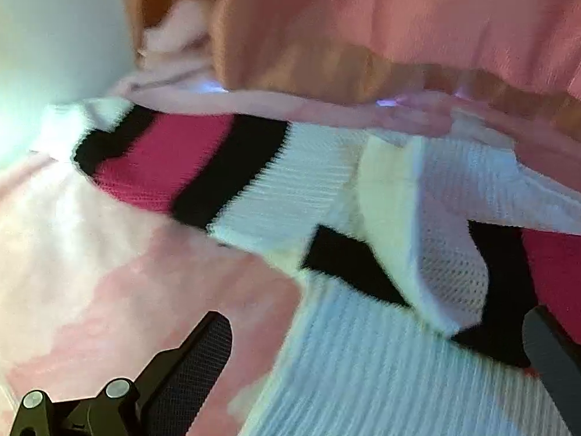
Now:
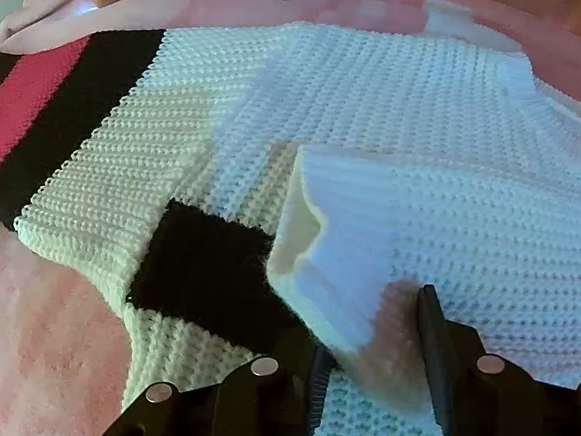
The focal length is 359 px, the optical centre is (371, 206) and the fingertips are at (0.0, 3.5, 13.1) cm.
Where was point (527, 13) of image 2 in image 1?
[521, 117]
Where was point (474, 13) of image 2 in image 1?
[485, 119]
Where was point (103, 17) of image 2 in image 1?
[234, 100]
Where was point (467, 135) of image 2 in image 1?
[474, 200]
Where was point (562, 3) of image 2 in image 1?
[546, 108]
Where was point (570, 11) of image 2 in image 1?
[553, 113]
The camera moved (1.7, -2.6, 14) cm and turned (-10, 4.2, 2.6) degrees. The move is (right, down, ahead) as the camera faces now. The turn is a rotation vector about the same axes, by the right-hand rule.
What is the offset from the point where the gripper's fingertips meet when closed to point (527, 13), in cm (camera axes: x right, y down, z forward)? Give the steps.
Match in image 1: (521, 117)
Lens distortion: too large to triangulate
Estimated depth ≈ 23.3 cm
Right of the camera ≈ 12.3 cm
Down from the camera ≈ -15.1 cm
Offset = (right, down, depth) - fingertips = (12.3, -15.1, 23.3) - (0.0, 3.5, 13.1) = (12.3, -18.6, 10.2) cm
Is that point where the fingertips would close? no
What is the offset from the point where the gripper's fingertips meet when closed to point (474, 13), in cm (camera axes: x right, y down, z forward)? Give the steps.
Match in image 1: (485, 119)
Lens distortion: too large to triangulate
Estimated depth ≈ 23.4 cm
Right of the camera ≈ 7.8 cm
Down from the camera ≈ -14.5 cm
Offset = (right, down, depth) - fingertips = (7.8, -14.5, 23.4) - (0.0, 3.5, 13.1) = (7.8, -18.0, 10.3) cm
Is that point where the fingertips would close? no
